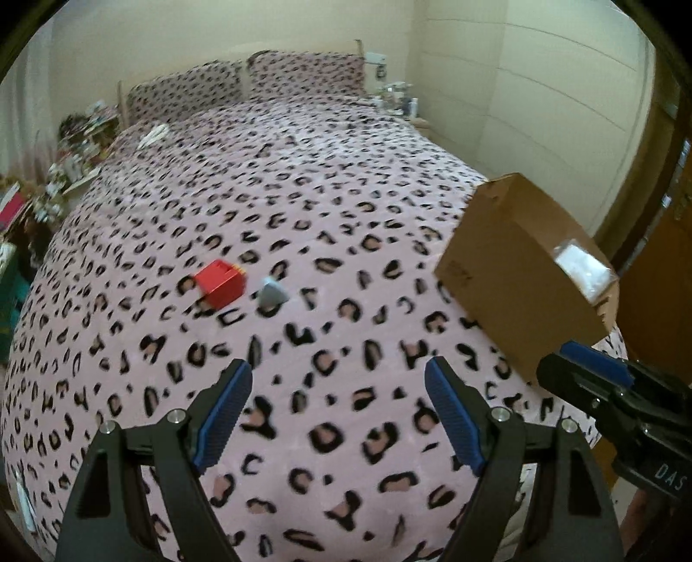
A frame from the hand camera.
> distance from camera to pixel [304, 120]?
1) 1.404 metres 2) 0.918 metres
2)
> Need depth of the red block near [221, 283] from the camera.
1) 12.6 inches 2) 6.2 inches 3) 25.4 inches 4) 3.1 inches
1)
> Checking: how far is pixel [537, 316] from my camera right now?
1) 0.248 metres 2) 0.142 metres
1)
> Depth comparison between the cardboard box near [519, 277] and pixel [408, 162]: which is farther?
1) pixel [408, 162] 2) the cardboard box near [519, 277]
1)
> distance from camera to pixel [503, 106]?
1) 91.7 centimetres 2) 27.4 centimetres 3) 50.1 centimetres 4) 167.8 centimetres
1)
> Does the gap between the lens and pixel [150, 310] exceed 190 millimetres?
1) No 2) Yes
2)
